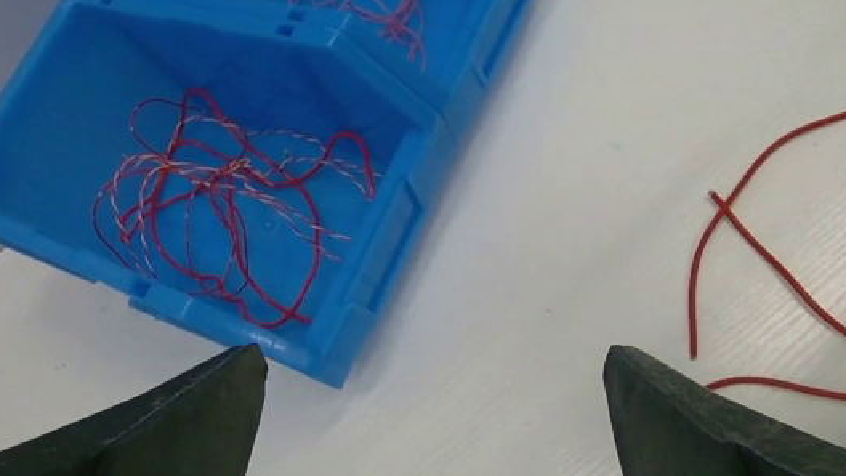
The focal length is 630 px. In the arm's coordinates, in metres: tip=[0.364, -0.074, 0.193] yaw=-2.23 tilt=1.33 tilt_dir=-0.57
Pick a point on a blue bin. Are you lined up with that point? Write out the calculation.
Blue bin: pixel (470, 40)
Where the gripper would land if lowered straight down: (562, 466)
Error right in the picture ≈ -0.024 m
Error up in the picture ≈ 0.220 m
Picture right, in the arm's axes = (cos(yaw), sin(yaw)) = (cos(-2.23), sin(-2.23)) = (-0.612, -0.790)
Picture up, in the arm's axes = (-sin(yaw), cos(yaw)) = (0.790, -0.612)
Move = error right × picture right + error up × picture up = -0.024 × (-0.612, -0.790) + 0.220 × (0.790, -0.612) = (0.188, -0.116) m
New position = tip + move = (0.364, -0.074) + (0.188, -0.116) = (0.552, -0.190) m
Distance to move = √(0.188² + (-0.116)²) = 0.221 m
Lined up (within 0.02 m)? 0.221 ≥ 0.02, so no
